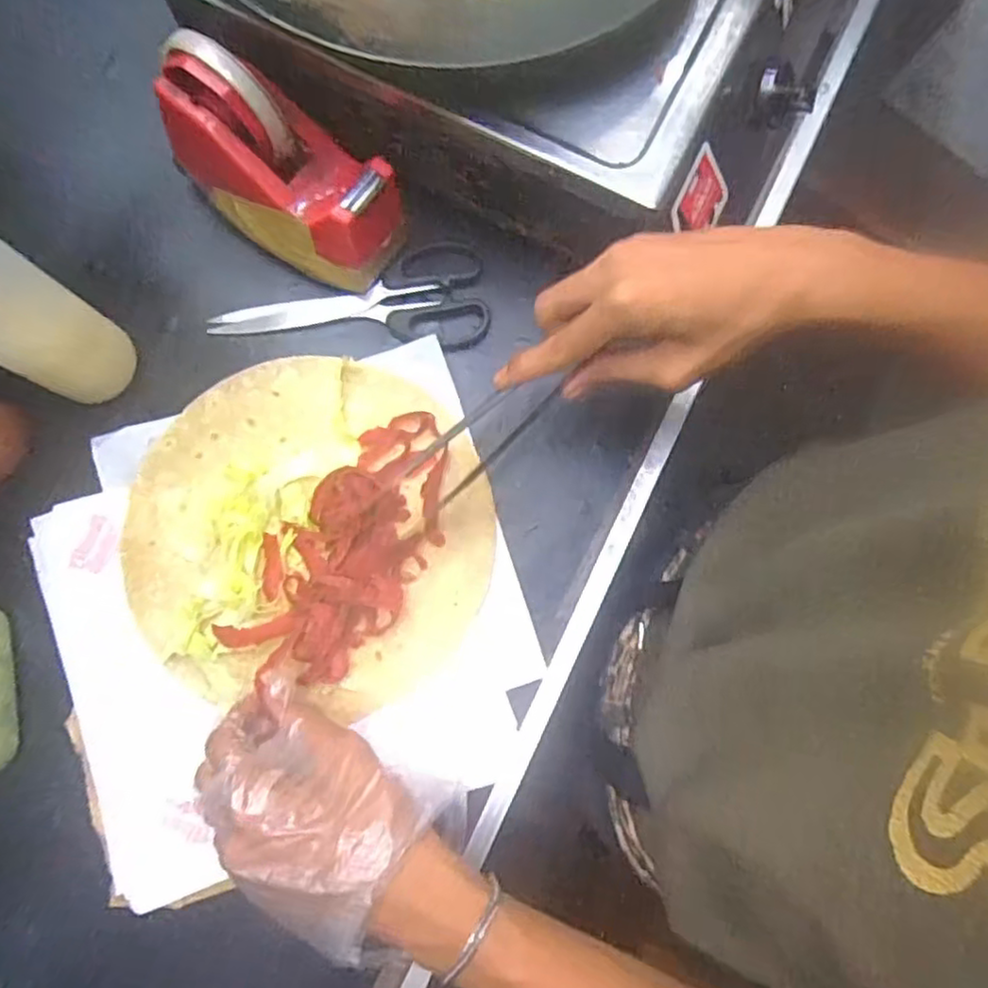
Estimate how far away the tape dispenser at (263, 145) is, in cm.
45.8
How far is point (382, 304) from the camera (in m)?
0.49
